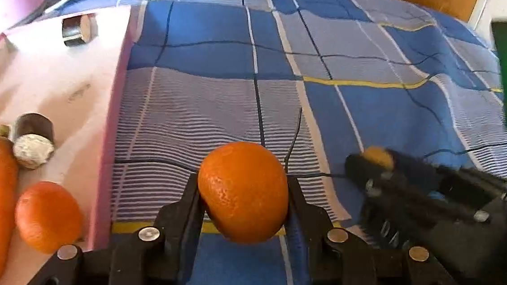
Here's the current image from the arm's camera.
Prompt: To centre the pink-walled tray at [28, 71] in the shot, which way should the camera pan, left or right?
Response: left

Prompt: Which way, right or left, should the robot turn its wrist to bring the pink-walled tray at [28, 71] to the middle of the picture?
Response: left

